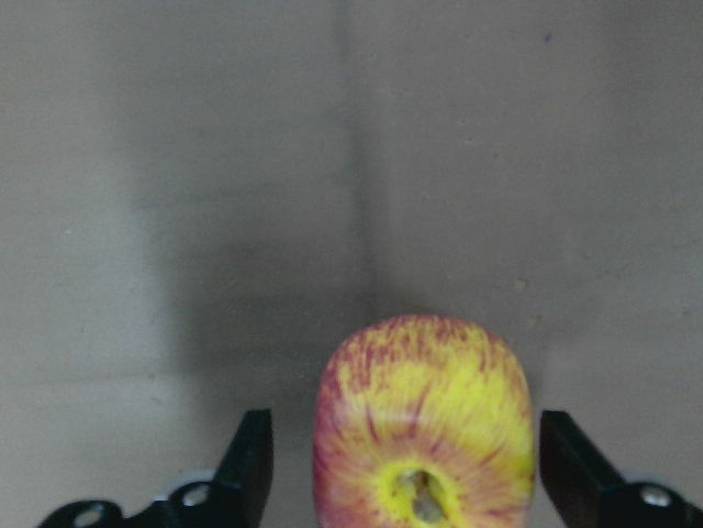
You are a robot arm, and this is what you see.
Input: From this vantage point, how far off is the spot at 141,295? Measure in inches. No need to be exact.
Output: Maybe 8 inches.
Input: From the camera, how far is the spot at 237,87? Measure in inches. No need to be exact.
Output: Roughly 7 inches from the viewpoint.
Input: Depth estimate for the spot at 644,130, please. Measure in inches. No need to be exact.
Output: 7 inches, roughly.
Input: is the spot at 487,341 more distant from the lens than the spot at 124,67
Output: nope
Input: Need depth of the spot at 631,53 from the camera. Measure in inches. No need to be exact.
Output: Around 7 inches.
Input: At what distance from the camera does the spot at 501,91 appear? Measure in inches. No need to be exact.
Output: It's 7 inches away.
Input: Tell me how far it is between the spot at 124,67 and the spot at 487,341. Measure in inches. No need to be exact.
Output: 6 inches
